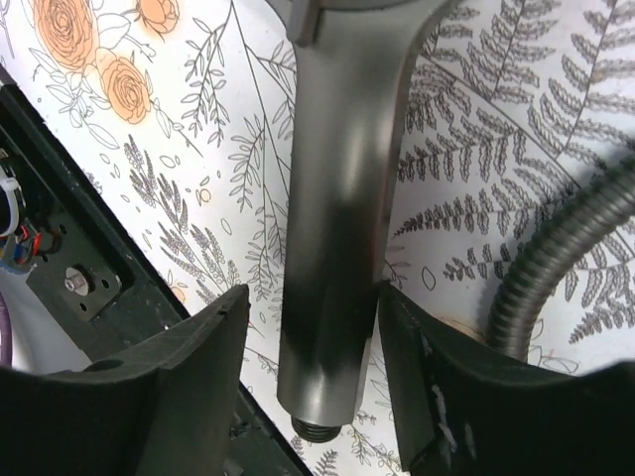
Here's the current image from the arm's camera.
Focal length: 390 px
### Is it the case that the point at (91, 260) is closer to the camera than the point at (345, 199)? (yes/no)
No

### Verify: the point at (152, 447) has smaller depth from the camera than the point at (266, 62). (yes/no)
Yes

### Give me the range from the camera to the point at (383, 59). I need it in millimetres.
92 mm

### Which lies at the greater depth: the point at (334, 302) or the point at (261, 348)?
The point at (261, 348)

